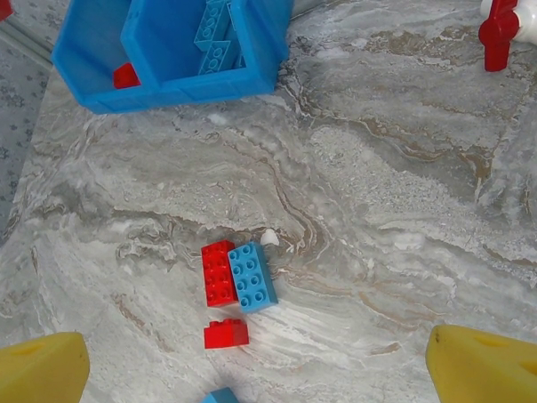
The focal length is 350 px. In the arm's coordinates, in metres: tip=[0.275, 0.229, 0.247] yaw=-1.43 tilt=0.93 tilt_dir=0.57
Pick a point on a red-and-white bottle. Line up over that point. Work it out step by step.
Red-and-white bottle: pixel (500, 35)
Where the gripper would land: (394, 345)
Offset right in the picture ≈ 0.121 m
Offset up in the picture ≈ 0.227 m
Picture right, in the arm's axes = (cos(yaw), sin(yaw)) = (cos(-1.43), sin(-1.43)) = (0.140, -0.990)
Picture up, in the arm's axes = (-sin(yaw), cos(yaw)) = (0.990, 0.140)
Move = offset right × picture right + offset up × picture up = 0.121 × (0.140, -0.990) + 0.227 × (0.990, 0.140) = (0.242, -0.088) m
New position = tip + move = (0.275, 0.229) + (0.242, -0.088) = (0.517, 0.141) m
Length of the move = √(0.242² + (-0.088)²) = 0.258 m
Already lined up (within 0.02 m)? 0.258 ≥ 0.02, so no
